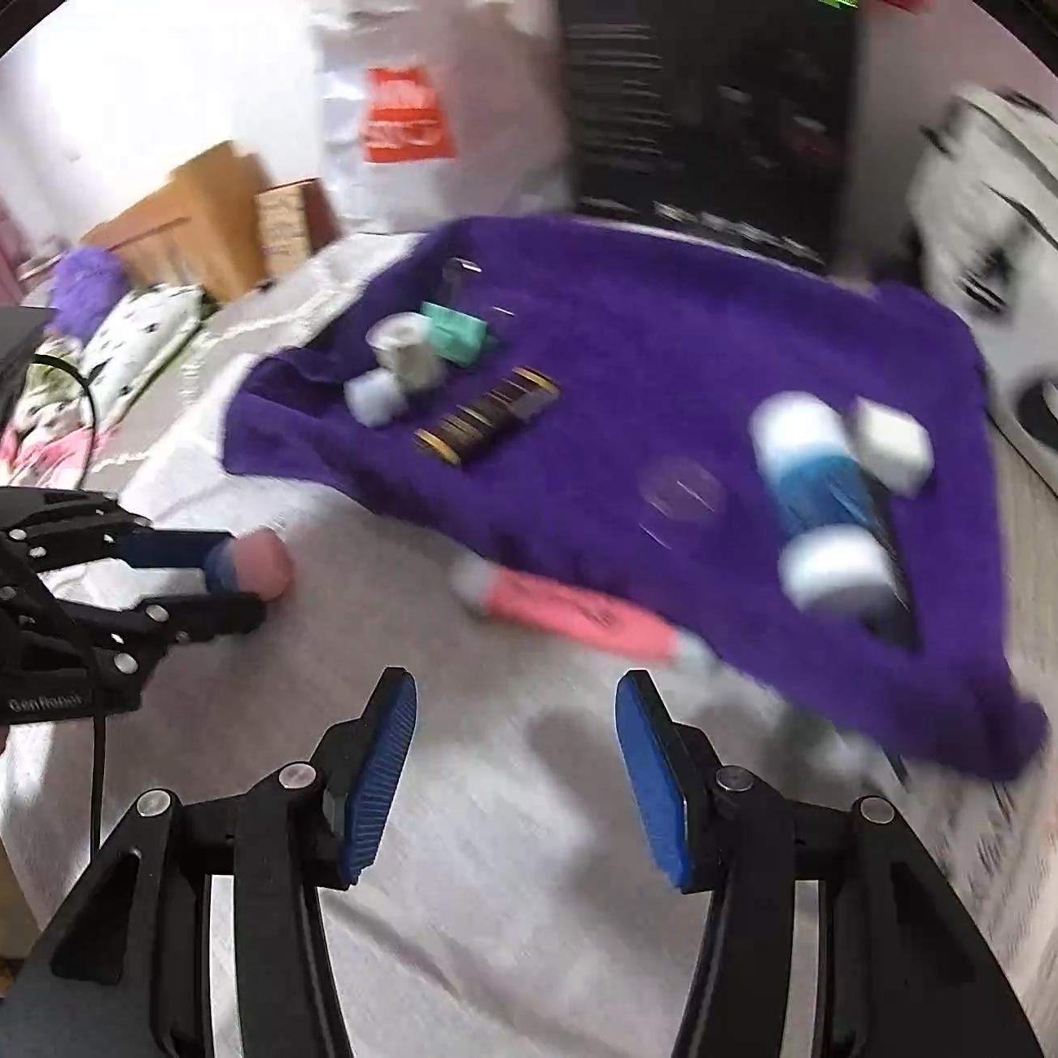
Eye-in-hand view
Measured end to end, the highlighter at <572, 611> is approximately 8 cm.
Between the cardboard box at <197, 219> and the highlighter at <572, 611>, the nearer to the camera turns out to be the highlighter.
